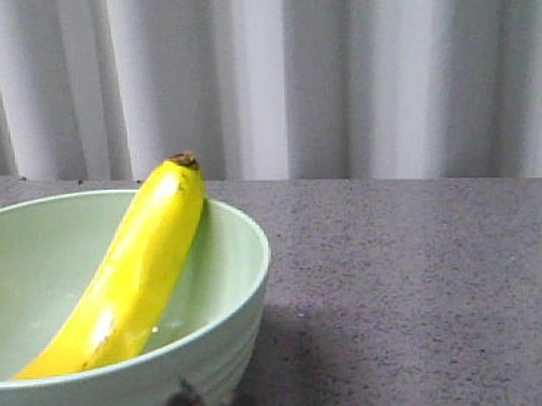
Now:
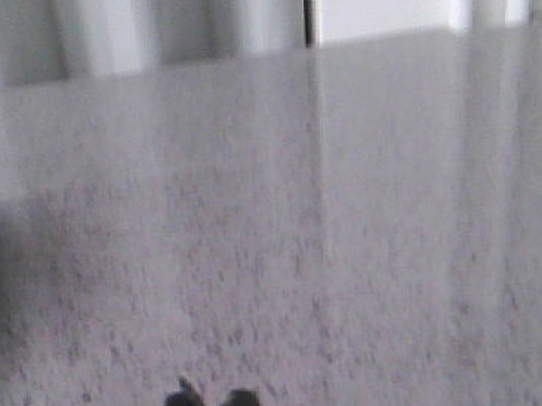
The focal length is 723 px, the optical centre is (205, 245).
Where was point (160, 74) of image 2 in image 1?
[444, 189]
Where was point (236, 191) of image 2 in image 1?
[516, 346]
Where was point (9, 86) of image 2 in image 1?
[301, 178]
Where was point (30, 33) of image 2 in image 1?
[327, 135]
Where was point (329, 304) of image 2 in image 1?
out of view
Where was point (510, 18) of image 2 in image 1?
out of view
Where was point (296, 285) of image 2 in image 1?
out of view
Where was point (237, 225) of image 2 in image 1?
[517, 386]
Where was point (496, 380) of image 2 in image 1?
out of view
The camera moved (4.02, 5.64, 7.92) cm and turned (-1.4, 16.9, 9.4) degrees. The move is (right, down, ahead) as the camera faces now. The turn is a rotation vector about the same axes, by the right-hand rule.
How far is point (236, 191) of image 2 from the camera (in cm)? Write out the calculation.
In image 1: (516, 346)
Lens distortion: small
Without the rotation = (516, 346) rotated by (1.4, -16.9, -9.4) degrees = (296, 290)
Disparity in y = 290 − 191 = 99 px
Pixels from centre = 290 − 245 = 45 px
Depth = (focal length × move down − pixels from centre × move ahead) / disparity = (723 × 5.64 − 45 × 7.92) / 99 = (4077.72 − 356.4) / 99 = 3721.32 / 99 = 37.6 cm
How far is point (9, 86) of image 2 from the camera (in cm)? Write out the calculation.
In image 1: (301, 178)
Lens distortion: small
Without the rotation = (301, 178) rotated by (1.4, -16.9, -9.4) degrees = (73, 162)
Disparity in y = 162 − 86 = 76 px
Pixels from centre = 162 − 245 = -83 px
Depth = (focal length × move down − pixels from centre × move ahead) / disparity = (723 × 5.64 − (-83) × 7.92) / 76 = (4077.72 − (-657.36)) / 76 = 4735.08 / 76 = 62.3 cm
